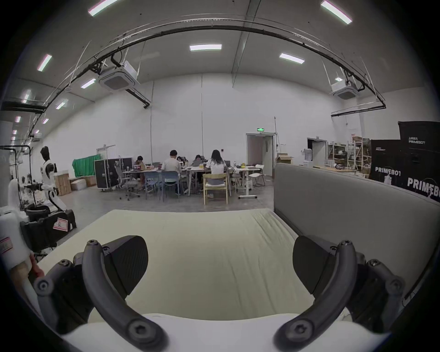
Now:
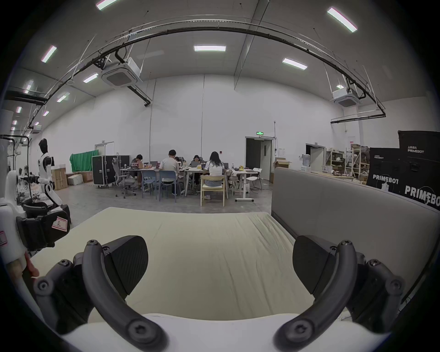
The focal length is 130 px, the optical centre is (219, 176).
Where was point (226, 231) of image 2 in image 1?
[229, 229]
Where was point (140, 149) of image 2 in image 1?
[141, 150]
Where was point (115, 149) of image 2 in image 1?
[117, 153]
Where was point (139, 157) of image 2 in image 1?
[140, 158]
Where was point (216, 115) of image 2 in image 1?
[216, 114]
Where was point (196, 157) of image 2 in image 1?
[198, 156]
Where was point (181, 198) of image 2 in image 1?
[184, 198]
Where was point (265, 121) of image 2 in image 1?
[266, 117]
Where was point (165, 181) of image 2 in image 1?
[168, 181]
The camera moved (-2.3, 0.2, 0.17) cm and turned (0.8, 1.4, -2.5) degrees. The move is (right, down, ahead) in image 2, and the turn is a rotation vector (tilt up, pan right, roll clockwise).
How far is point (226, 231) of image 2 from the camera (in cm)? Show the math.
Match in image 1: (229, 229)
Lens distortion: small
Without the rotation = (229, 229) rotated by (-0.8, -1.4, 2.5) degrees = (223, 231)
Parallax in x = 223 − 226 = -3 px, too small to triangulate
Depth by eye ≈ 100.0 cm
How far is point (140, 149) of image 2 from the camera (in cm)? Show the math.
Match in image 1: (141, 150)
Lens distortion: too large to triangulate
Depth by eye ≈ 565.0 cm
